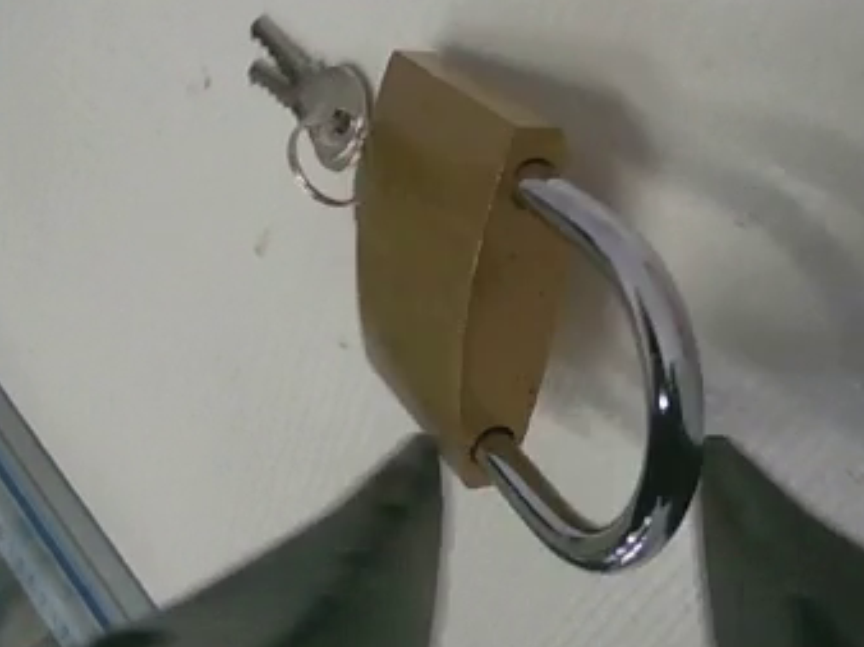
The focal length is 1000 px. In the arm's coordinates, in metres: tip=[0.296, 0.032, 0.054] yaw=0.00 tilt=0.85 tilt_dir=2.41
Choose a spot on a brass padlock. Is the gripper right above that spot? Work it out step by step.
Brass padlock: pixel (469, 210)
Going straight down, the gripper lands at: (704, 387)
Gap right in the image ≈ -0.030 m
Gap up in the image ≈ 0.032 m
Image right, in the arm's axes = (cos(yaw), sin(yaw)) = (cos(0.00), sin(0.00)) = (1.000, 0.000)
Image up, in the arm's axes = (-sin(yaw), cos(yaw)) = (0.000, 1.000)
Move = gap right × image right + gap up × image up = -0.030 × (1.000, 0.000) + 0.032 × (0.000, 1.000) = (-0.030, 0.032) m
New position = tip + move = (0.296, 0.032) + (-0.030, 0.032) = (0.266, 0.064) m
Length of the move = √((-0.030)² + 0.032²) = 0.044 m
Lined up (within 0.02 m)? 0.044 ≥ 0.02, so no
